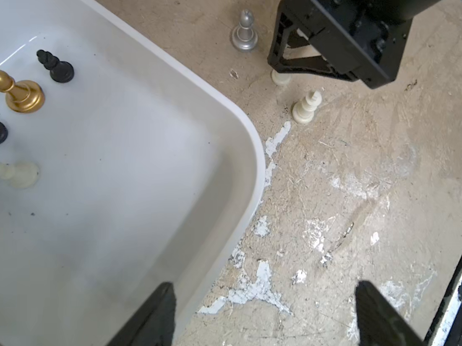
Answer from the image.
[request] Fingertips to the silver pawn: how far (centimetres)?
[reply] Around 21.2cm
